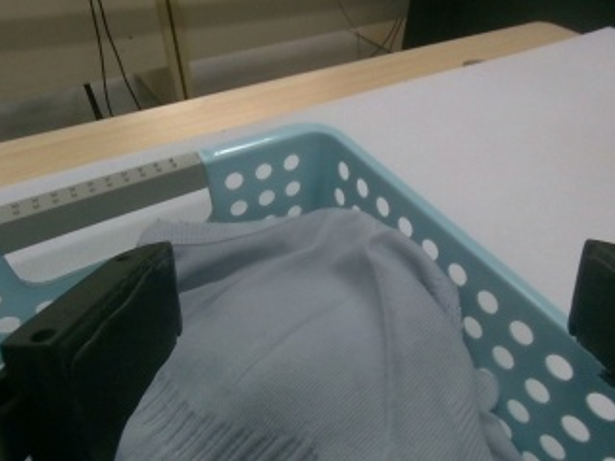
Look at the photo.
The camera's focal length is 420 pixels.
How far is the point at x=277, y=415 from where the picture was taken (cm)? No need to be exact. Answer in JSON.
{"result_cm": 12}
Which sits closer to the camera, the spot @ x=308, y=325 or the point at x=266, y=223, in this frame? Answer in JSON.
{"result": "spot @ x=308, y=325"}
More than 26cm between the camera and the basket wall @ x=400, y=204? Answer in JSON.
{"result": false}
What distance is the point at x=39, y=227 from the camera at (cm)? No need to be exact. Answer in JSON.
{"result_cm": 16}
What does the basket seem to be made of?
Plastic
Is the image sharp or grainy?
Grainy
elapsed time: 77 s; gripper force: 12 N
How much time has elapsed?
77 seconds
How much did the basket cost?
I can't tell the basket's price from the photo.
